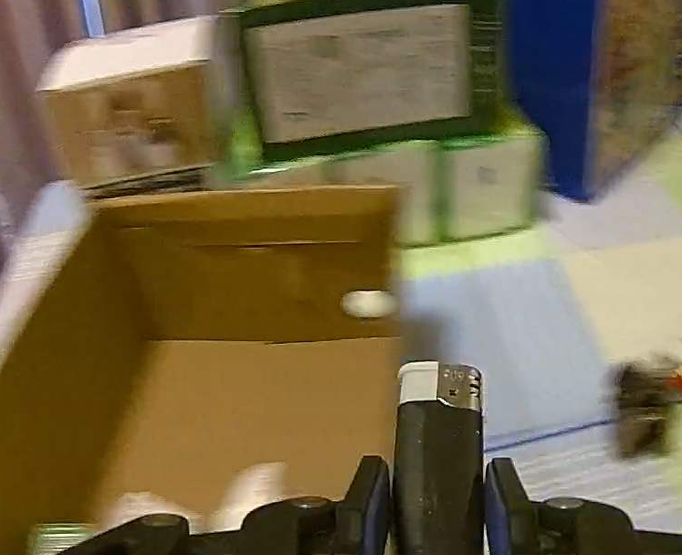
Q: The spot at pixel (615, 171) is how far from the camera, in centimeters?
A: 62.5cm
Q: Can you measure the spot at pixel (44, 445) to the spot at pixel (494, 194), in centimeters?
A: 39.6cm
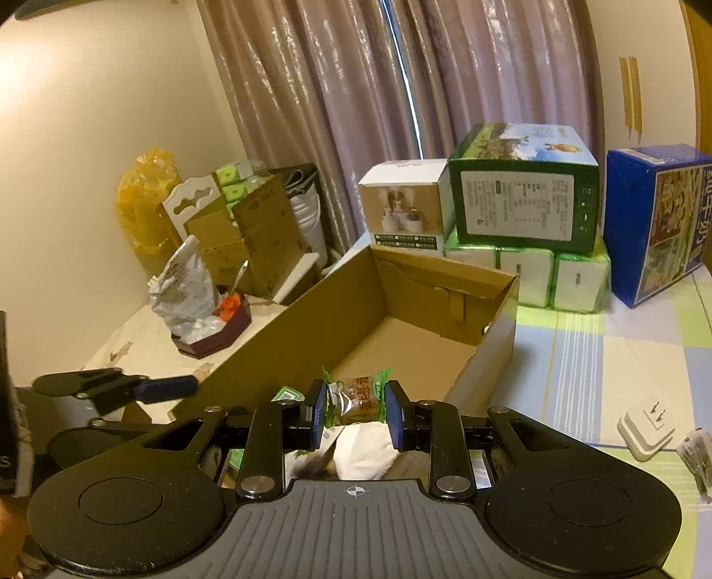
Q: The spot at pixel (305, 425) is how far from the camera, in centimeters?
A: 9.8cm
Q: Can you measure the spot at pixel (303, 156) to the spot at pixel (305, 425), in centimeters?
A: 174.8cm
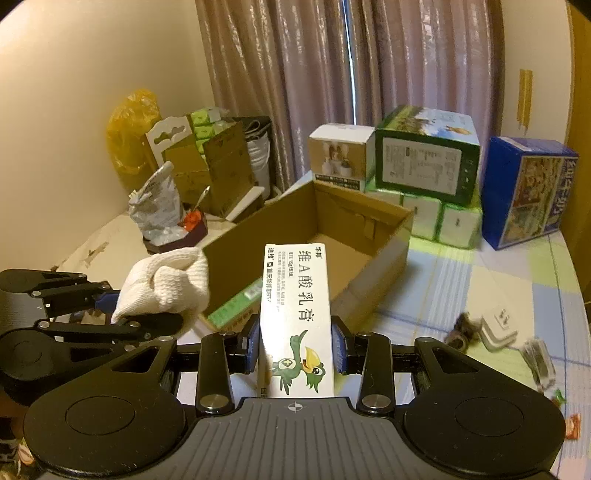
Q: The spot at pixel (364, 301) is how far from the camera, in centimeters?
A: 37.5cm
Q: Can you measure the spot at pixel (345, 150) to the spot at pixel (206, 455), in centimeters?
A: 58.6cm
